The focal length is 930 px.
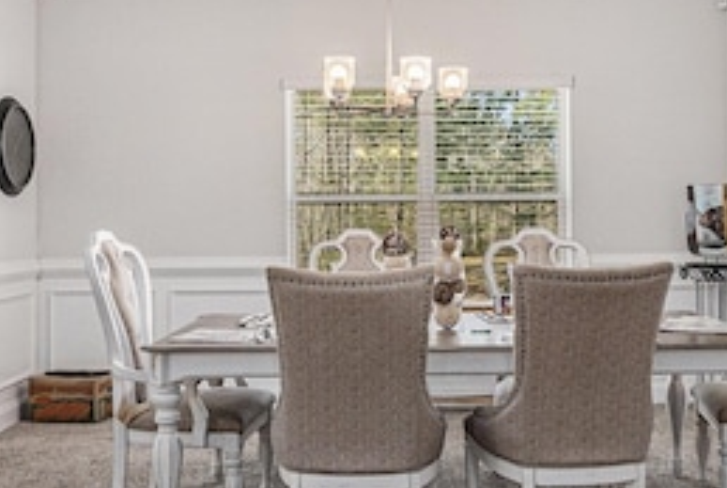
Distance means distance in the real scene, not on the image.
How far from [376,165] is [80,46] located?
6.55 feet

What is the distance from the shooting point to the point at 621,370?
9.47ft

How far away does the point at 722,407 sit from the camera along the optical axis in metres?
3.44

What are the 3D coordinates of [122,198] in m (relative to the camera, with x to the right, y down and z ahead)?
(-1.51, -0.29, 5.87)

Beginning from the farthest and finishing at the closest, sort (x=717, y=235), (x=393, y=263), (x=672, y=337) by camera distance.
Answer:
(x=717, y=235) > (x=393, y=263) > (x=672, y=337)

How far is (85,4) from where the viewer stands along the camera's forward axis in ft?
19.2

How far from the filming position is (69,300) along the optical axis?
583 cm

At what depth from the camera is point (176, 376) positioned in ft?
10.5

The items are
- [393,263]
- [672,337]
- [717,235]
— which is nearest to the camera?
[672,337]

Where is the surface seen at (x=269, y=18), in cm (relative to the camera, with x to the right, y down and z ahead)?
(-59, -142, 584)

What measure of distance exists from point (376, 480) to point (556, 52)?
12.2 ft

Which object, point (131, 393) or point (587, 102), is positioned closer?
point (131, 393)

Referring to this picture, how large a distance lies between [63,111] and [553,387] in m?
4.06

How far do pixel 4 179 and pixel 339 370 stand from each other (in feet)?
10.7

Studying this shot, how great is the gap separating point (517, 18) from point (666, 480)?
9.97ft

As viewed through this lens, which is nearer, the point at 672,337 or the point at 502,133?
the point at 672,337

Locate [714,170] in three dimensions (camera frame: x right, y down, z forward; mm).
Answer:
(2228, -467, 5842)

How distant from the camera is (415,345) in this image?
2802 mm

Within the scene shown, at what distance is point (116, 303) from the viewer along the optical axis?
3.53 metres

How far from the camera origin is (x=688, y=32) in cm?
581

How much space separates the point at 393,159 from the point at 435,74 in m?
0.60

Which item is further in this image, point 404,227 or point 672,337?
point 404,227

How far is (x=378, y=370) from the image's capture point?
2.81 metres
